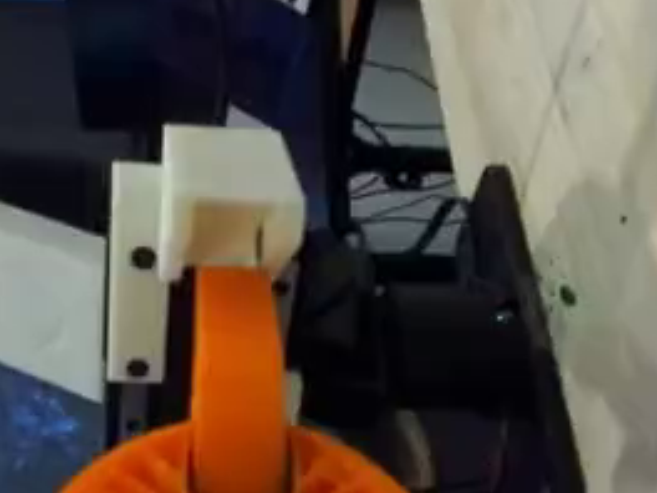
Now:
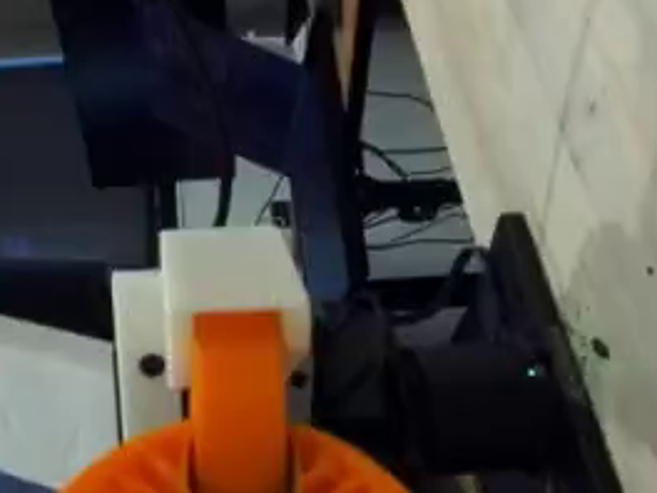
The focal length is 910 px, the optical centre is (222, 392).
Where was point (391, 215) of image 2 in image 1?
[376, 186]
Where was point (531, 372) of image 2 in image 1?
[499, 317]
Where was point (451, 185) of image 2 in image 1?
[438, 152]
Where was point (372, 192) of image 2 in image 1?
[360, 154]
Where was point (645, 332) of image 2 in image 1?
[612, 281]
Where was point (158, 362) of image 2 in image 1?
[149, 255]
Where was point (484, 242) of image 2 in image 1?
[467, 194]
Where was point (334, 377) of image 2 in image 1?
[314, 295]
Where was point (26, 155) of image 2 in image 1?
[15, 90]
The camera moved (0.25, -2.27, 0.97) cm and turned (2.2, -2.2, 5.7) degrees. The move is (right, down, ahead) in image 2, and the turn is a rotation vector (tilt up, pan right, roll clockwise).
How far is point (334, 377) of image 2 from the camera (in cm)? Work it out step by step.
Match in image 1: (314, 295)
Lens distortion: small
Corrected for the turn = (314, 295) rotated by (-2.2, 2.2, -5.7) degrees = (341, 319)
Parallax in y = 319 - 377 = -58 px
Pixels from centre = 319 - 392 = -73 px
Depth = (focal length * move down - pixels from centre * move ahead) / parallax = (910 * (-2.27) - (-73) * 0.97) / (-58) = (-2065.7 - (-70.81)) / (-58) = -1994.89 / (-58) = 34.4 cm
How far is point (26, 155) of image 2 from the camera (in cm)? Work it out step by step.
Match in image 1: (15, 90)
Lens distortion: small
Corrected for the turn = (15, 90) rotated by (-2.2, 2.2, -5.7) degrees = (27, 150)
Parallax in y = 150 - 155 = -5 px, too small to triangulate
Depth ≈ 342.5 cm
